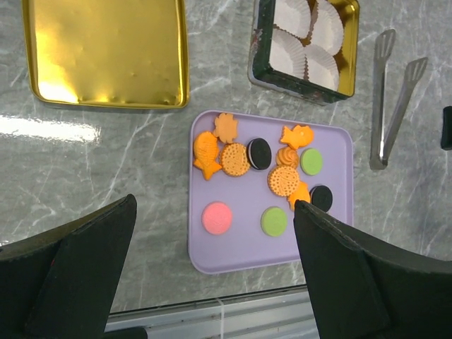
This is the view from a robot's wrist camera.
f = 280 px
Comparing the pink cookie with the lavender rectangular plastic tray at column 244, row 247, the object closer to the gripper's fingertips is the pink cookie.
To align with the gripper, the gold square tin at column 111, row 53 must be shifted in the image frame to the right.
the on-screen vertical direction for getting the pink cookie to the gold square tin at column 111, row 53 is up
